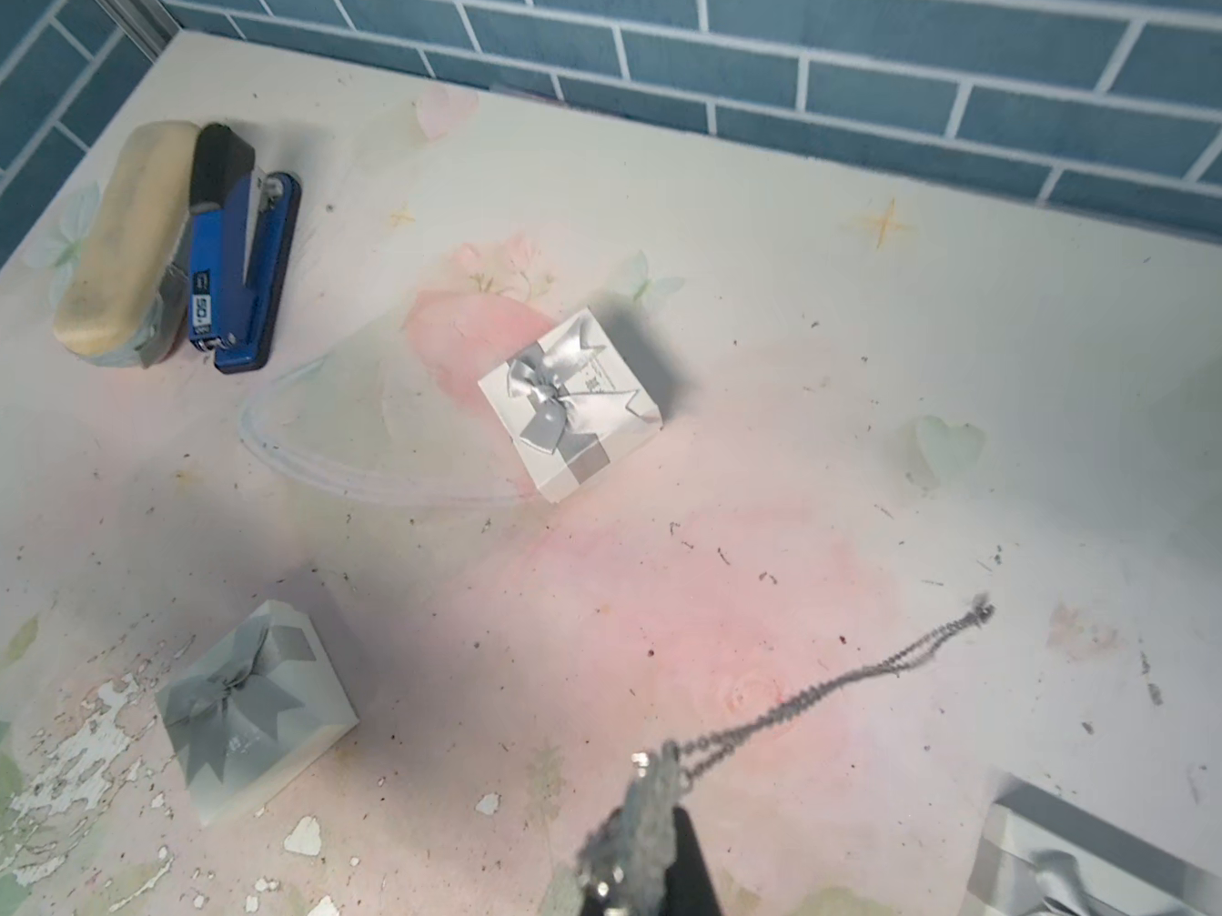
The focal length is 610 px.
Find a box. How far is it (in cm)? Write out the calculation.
Pixel: (569, 400)
Opposite edges: (529, 346), (609, 465)
Size in the image = √((609 - 529)² + (465 - 346)²) = 143 px
Physical size ≈ 7.7 cm
Distance = focal length × physical size / size in the image = 610 × 7.7 / 143 = 32.8 cm
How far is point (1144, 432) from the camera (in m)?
0.313
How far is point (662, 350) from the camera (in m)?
0.370
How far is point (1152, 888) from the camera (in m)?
0.253
